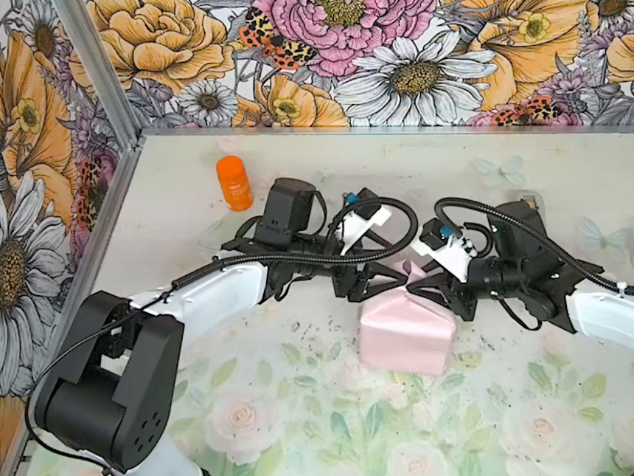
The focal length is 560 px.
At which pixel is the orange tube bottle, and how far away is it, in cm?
(234, 179), 105.1 cm
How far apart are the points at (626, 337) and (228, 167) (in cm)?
74.0
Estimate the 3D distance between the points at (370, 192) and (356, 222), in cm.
4.5
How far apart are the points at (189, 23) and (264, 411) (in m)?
0.72
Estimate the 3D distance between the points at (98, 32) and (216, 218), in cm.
42.9
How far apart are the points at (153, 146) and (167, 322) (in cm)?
84.2
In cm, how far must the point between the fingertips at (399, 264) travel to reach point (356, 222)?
12.3
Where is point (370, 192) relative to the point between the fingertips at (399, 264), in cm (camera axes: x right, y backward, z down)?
-4.2, 7.3, -10.8
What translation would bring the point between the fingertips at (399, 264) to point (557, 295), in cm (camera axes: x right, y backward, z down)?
17.5, 19.3, 0.7
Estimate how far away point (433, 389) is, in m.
0.88
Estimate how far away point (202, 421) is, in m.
0.84
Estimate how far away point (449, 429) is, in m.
0.84
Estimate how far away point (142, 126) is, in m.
1.29
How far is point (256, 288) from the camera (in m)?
0.65
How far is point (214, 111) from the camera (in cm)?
125.7
